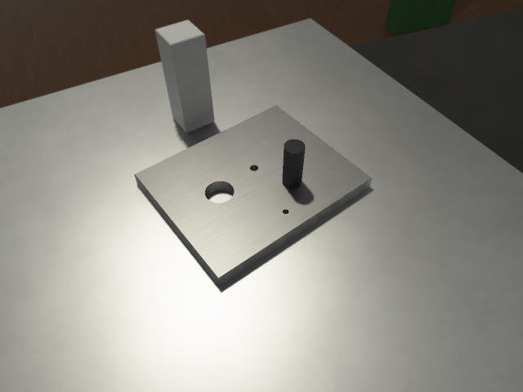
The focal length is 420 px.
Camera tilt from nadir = 41°
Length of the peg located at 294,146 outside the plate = 3.8 centimeters
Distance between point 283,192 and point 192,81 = 12.4 centimeters
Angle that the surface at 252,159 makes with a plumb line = 90°
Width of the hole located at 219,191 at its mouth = 2.3 centimeters
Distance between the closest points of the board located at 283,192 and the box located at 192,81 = 2.6 centimeters
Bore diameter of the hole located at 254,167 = 0.7 centimeters
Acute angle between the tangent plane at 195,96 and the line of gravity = 0°
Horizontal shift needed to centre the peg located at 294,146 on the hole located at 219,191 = 5.8 centimeters
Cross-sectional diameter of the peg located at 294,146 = 1.6 centimeters
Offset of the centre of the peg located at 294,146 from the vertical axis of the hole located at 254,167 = 3.4 centimeters
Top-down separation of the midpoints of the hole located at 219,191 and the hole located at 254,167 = 3.7 centimeters
